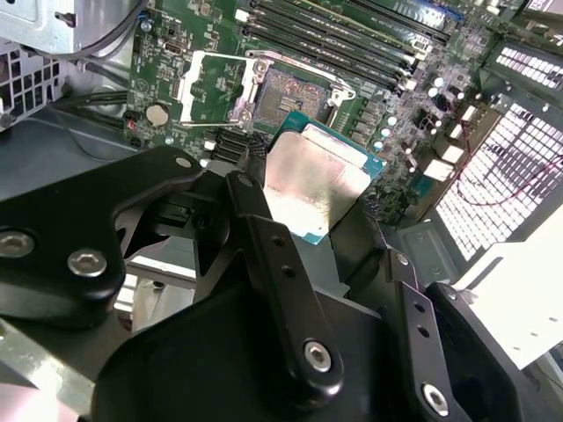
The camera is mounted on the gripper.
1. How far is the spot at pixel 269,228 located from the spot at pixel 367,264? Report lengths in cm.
4.9 cm
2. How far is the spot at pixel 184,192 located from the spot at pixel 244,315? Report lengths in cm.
4.5 cm
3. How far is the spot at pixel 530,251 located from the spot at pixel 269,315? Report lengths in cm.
22.6 cm
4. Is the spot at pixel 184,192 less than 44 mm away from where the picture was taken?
no
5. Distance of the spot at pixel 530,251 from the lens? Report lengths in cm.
22.3 cm
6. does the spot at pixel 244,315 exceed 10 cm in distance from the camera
no
